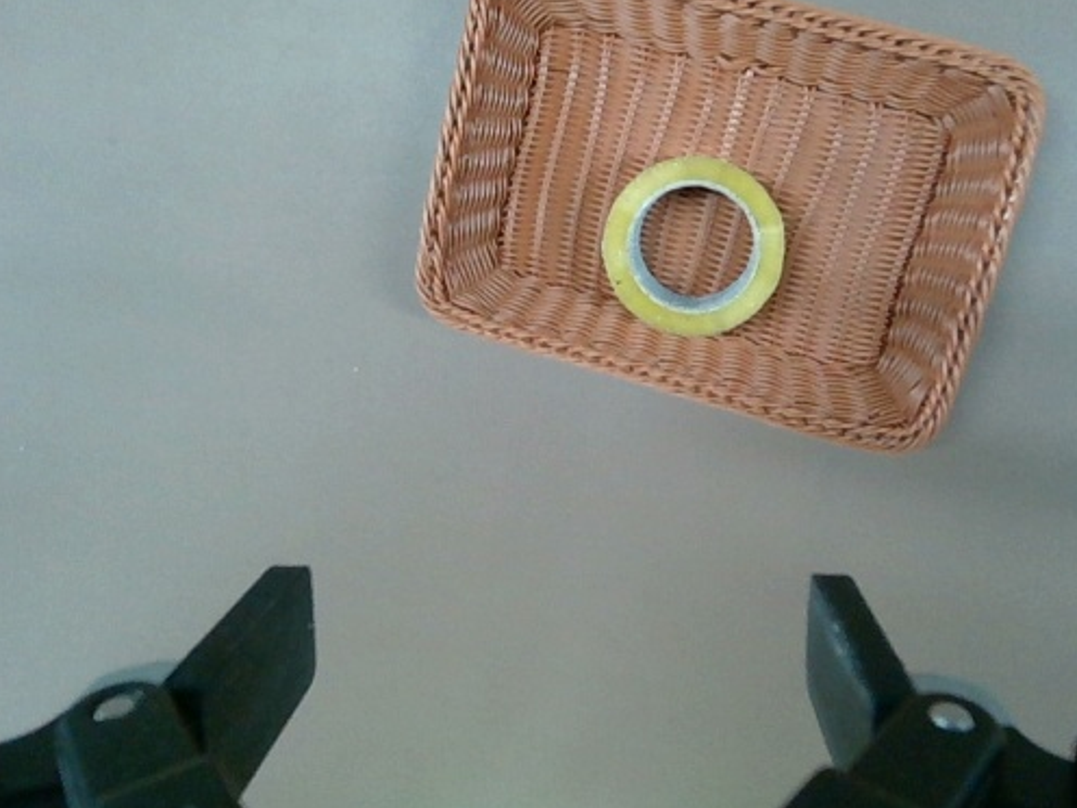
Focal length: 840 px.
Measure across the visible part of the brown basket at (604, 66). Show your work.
Real span ≈ 34.4 cm
Opposite edges: (446, 124), (998, 268)
Apparent span = √((998 - 446)² + (268 - 124)²) = 570 px
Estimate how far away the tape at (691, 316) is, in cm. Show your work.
Real span ≈ 11.8 cm
Opposite edges: (602, 246), (784, 246)
Apparent span = 784 - 602 = 182 px
Depth = focal length · real span / apparent span = 840 · 11.8 / 182 = 54.5 cm
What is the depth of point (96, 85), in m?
0.61
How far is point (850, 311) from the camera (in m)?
0.57
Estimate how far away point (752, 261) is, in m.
0.55
